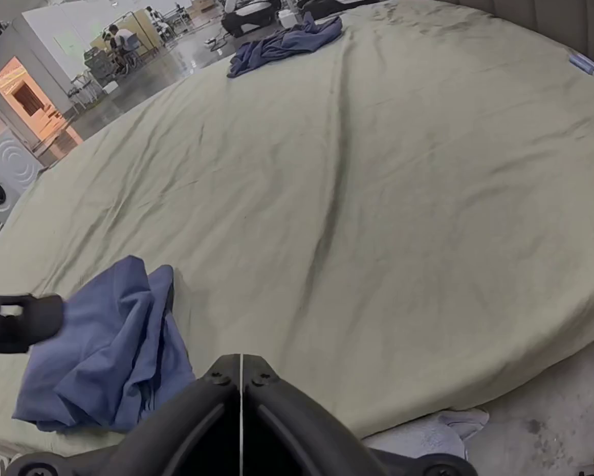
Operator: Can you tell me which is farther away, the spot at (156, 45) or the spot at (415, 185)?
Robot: The spot at (156, 45).
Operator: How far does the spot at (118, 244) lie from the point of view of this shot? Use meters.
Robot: Roughly 0.385 m.
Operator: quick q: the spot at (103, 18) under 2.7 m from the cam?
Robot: No.
